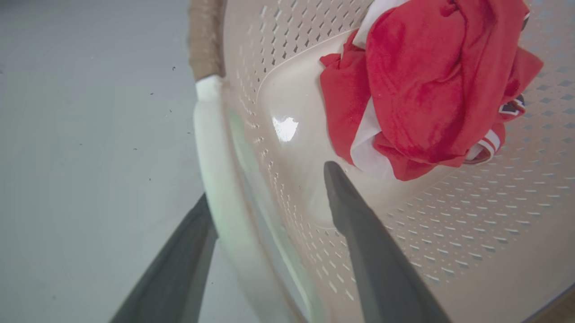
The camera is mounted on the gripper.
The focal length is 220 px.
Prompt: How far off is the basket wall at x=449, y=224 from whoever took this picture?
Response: approximately 20.5 cm

